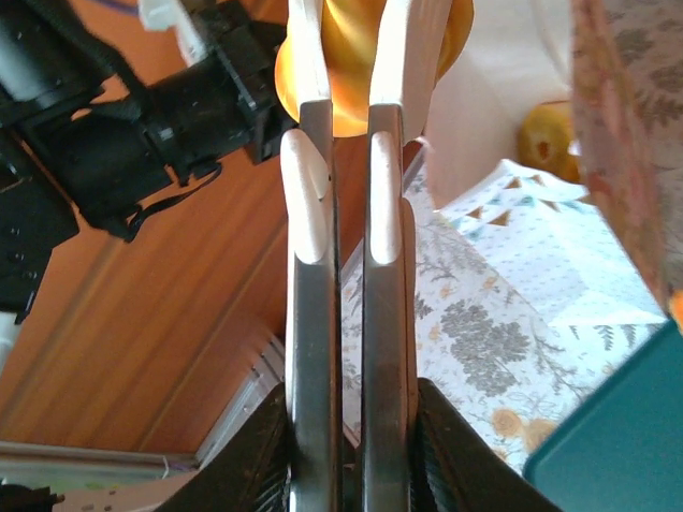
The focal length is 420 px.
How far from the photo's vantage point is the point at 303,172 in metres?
0.083

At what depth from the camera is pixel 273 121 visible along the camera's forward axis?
0.838 ft

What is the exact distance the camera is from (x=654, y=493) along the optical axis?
13.43 inches

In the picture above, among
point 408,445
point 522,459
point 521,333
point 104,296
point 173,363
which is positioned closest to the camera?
point 408,445

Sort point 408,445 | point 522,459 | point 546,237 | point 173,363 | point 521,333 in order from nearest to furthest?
1. point 408,445
2. point 546,237
3. point 522,459
4. point 521,333
5. point 173,363

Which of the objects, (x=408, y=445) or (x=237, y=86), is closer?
(x=408, y=445)

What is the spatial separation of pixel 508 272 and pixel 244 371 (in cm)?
55.6

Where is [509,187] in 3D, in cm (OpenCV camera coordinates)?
(11.1, -4.5, 27.4)

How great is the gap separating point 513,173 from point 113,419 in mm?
678

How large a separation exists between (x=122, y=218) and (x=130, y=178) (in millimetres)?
33

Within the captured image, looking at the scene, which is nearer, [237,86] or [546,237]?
[237,86]

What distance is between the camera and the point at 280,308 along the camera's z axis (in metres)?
0.746

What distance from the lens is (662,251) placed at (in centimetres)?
38.7

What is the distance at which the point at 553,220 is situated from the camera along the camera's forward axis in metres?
0.293

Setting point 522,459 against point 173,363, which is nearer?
point 522,459

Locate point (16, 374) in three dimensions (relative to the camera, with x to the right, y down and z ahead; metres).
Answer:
(-0.422, 0.154, 0.538)

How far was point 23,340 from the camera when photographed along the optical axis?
526 mm

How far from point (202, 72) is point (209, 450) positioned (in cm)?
71.6

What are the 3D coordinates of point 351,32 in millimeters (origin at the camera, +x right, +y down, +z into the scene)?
(3, -56, 104)

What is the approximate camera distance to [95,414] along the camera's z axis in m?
0.626

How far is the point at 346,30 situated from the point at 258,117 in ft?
0.484

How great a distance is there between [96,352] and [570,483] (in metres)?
0.601

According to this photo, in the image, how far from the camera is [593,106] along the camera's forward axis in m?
0.260
